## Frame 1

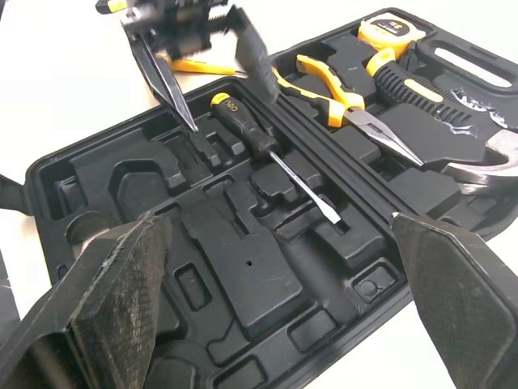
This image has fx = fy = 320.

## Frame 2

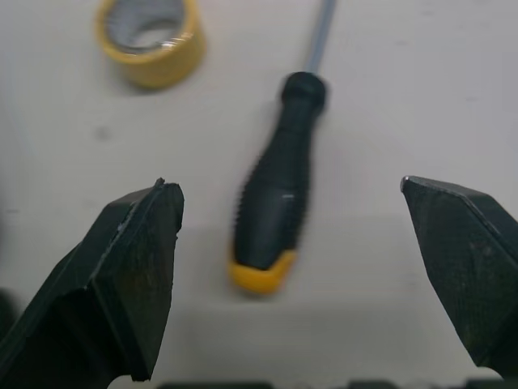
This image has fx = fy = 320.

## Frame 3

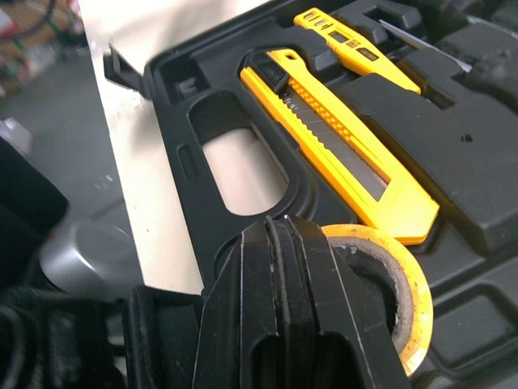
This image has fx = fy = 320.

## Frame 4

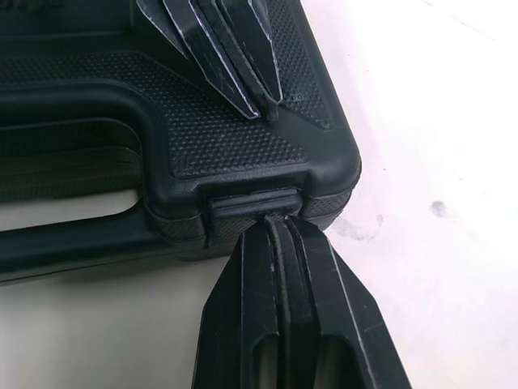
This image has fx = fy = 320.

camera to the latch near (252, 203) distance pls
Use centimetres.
approx. 8.7 cm
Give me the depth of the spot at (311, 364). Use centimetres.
approx. 5.9 cm
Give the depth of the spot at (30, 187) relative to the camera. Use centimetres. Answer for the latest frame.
approx. 11.0 cm
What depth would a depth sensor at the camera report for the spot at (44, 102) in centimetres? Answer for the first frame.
approx. 30.7 cm
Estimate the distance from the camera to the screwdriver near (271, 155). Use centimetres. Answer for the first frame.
approx. 22.8 cm
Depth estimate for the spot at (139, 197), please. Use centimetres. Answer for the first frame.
approx. 22.1 cm
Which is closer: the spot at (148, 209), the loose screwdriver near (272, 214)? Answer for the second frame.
the spot at (148, 209)
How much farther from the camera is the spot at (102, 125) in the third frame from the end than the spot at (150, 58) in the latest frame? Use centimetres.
4.1 cm
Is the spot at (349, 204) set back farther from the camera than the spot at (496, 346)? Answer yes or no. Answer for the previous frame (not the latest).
yes
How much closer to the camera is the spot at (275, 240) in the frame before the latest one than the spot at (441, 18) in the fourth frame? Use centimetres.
10.4 cm
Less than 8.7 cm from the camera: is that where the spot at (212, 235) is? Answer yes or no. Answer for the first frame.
no
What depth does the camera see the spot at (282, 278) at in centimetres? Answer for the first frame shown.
approx. 17.2 cm
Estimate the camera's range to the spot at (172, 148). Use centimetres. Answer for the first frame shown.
approx. 25.2 cm
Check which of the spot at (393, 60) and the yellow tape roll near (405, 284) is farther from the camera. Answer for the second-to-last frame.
the spot at (393, 60)
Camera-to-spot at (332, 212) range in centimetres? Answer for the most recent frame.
approx. 10.0 cm
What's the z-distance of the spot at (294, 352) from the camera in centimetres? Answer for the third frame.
approx. 5.7 cm
